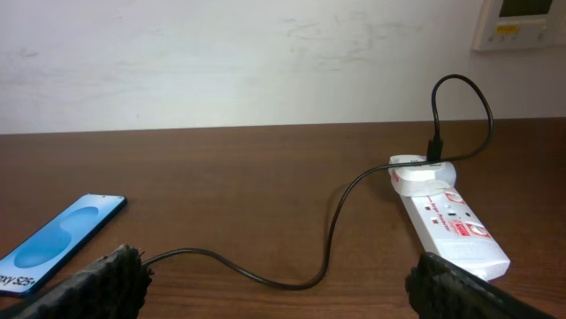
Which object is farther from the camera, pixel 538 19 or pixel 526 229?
pixel 538 19

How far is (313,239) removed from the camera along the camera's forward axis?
32.8 centimetres

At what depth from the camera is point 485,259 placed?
262 millimetres

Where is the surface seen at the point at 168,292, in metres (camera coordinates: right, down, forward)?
(-0.109, 0.131, 0.277)

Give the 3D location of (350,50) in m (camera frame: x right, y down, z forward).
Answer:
(0.134, -0.206, 0.546)

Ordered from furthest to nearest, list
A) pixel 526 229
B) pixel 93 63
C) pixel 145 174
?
1. pixel 93 63
2. pixel 145 174
3. pixel 526 229

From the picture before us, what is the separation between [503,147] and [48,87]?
2.947 ft

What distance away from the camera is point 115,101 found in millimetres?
615

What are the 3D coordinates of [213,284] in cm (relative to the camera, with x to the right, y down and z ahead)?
(-6.6, 12.5, 28.3)

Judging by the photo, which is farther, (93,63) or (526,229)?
(93,63)

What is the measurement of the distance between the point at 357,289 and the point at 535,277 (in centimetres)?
17.0

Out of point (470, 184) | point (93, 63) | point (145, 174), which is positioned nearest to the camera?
point (470, 184)

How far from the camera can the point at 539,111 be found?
58.8 cm

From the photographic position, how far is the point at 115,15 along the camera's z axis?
53.2cm

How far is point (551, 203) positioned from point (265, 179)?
0.38 meters

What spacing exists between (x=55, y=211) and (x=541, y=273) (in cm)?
58.5

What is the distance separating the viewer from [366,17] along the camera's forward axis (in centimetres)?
51.8

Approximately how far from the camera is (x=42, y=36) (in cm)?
55.5

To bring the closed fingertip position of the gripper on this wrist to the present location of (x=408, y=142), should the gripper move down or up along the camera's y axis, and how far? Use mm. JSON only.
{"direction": "up", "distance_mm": 65}

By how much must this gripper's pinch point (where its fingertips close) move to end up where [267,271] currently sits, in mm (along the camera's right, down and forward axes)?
(-13, 81, 198)

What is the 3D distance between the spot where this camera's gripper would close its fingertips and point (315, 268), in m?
0.22

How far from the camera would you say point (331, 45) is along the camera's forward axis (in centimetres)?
54.4

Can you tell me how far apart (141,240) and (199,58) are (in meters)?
0.37

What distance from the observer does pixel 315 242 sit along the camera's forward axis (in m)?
0.33

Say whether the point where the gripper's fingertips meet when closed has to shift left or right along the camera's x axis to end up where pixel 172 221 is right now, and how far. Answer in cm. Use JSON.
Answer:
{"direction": "left", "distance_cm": 14.0}

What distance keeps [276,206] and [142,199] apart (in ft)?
0.64
